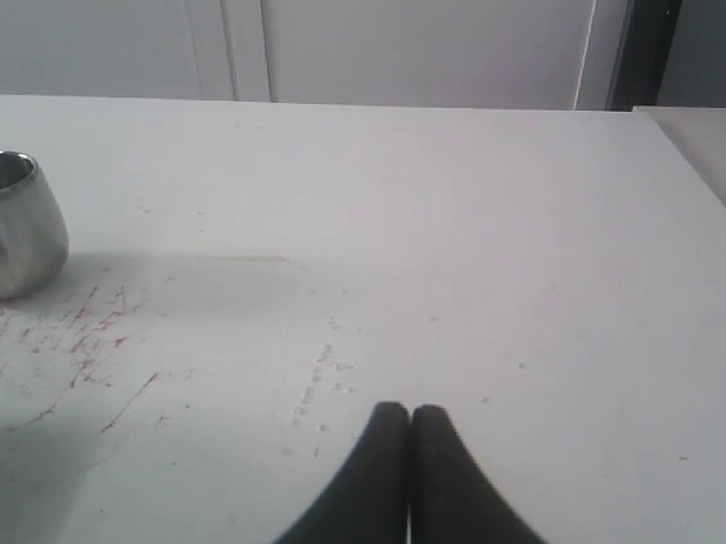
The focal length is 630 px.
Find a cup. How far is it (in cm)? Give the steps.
Location: (27, 225)
Endpoints: (34, 160), (34, 291)
Apparent size = 291 - 160 = 131 px
True size ≈ 8.2 cm
Distance = focal length × true size / apparent size = 630 × 8.2 / 131 = 39.4 cm
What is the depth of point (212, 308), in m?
0.41
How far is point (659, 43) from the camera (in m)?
1.07
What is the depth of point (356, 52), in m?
1.10
